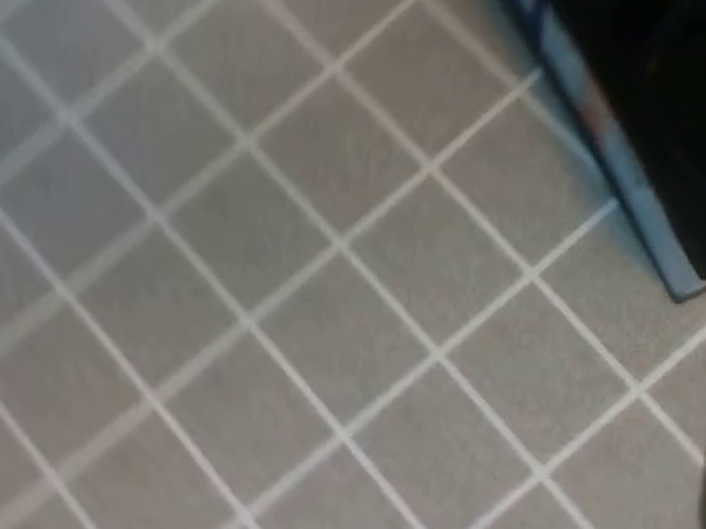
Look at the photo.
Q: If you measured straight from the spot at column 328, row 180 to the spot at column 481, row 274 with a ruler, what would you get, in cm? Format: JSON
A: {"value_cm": 5.9}
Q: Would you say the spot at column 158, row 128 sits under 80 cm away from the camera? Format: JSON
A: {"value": true}
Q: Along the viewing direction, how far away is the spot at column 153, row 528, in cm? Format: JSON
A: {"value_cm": 32.0}
